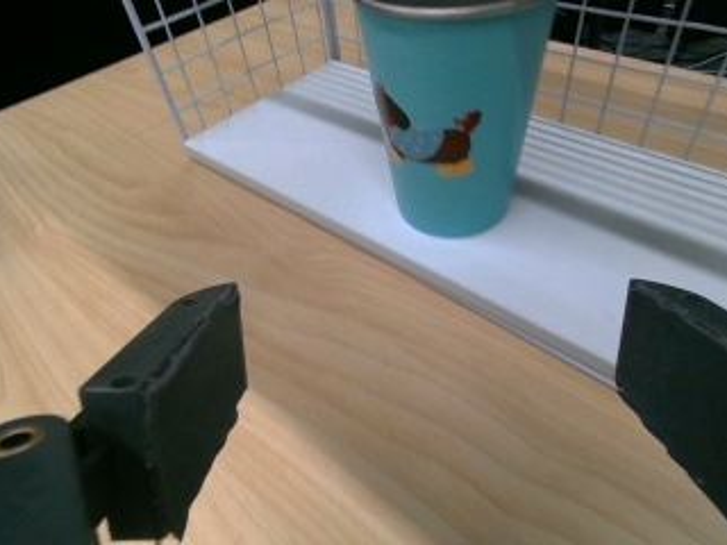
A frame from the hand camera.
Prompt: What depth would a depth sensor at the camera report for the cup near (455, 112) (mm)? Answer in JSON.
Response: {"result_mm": 194}

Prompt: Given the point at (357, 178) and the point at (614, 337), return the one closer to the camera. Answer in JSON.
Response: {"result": "point at (614, 337)"}

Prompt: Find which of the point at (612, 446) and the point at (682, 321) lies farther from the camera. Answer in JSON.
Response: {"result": "point at (612, 446)"}

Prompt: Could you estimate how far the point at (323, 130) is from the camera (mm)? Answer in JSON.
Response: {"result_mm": 345}

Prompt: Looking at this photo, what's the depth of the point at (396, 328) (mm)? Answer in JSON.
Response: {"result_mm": 238}

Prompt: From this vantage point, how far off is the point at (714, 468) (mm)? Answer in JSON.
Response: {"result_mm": 71}

